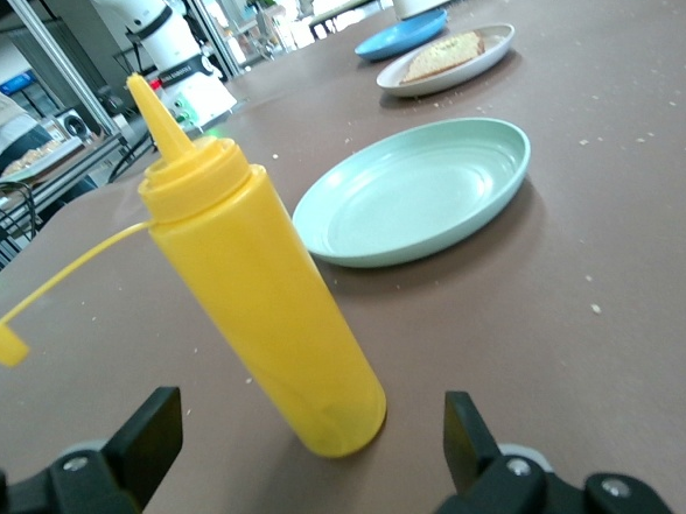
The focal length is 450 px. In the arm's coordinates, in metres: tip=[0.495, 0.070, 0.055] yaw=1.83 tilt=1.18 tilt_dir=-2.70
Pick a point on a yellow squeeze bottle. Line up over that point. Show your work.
Yellow squeeze bottle: at (268, 305)
Where the gripper would land: (380, 486)
Gap right in the image ~ -0.004 m
Gap up in the image ~ 0.019 m
Image right, in the arm's axes = (cos(yaw), sin(yaw)) = (cos(1.83), sin(1.83)) = (-0.256, 0.967)
Image up, in the arm's axes = (-sin(yaw), cos(yaw)) = (-0.967, -0.256)
Move = gap right * image right + gap up * image up = -0.004 * (-0.256, 0.967) + 0.019 * (-0.967, -0.256) = (-0.017, -0.009) m
Goal = tip + move = (0.495, 0.070) + (-0.017, -0.009) = (0.478, 0.061) m
Length of the move = sqrt((-0.017)**2 + (-0.009)**2) = 0.019 m
Already lined up (within 0.02 m)? 0.019 < 0.02, so yes
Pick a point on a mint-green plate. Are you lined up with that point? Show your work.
Mint-green plate: at (420, 194)
Where the gripper would land: (380, 486)
Gap right in the image ~ 0.057 m
Gap up in the image ~ 0.234 m
Image right, in the arm's axes = (cos(yaw), sin(yaw)) = (cos(1.83), sin(1.83)) = (-0.256, 0.967)
Image up, in the arm's axes = (-sin(yaw), cos(yaw)) = (-0.967, -0.256)
Move = gap right * image right + gap up * image up = 0.057 * (-0.256, 0.967) + 0.234 * (-0.967, -0.256) = (-0.241, -0.005) m
Goal = tip + move = (0.495, 0.070) + (-0.241, -0.005) = (0.254, 0.065) m
Length of the move = sqrt((-0.241)**2 + (-0.005)**2) = 0.241 m
Lined up (within 0.02 m)? 0.241 >= 0.02, so no
